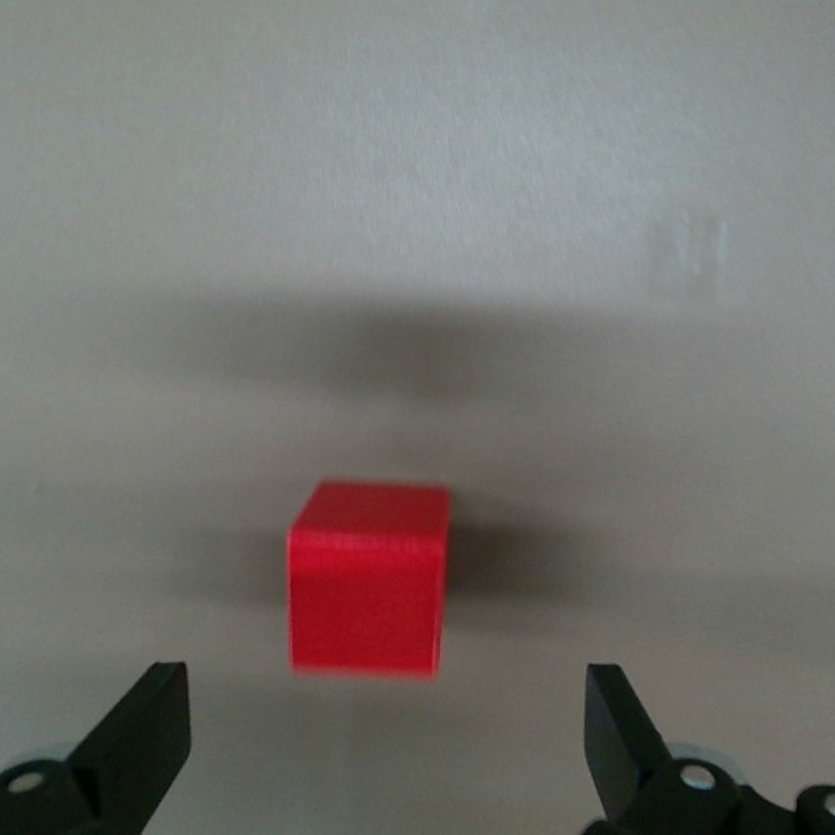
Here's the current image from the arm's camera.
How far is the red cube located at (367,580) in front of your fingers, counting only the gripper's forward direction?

That'd be 4.8 centimetres.

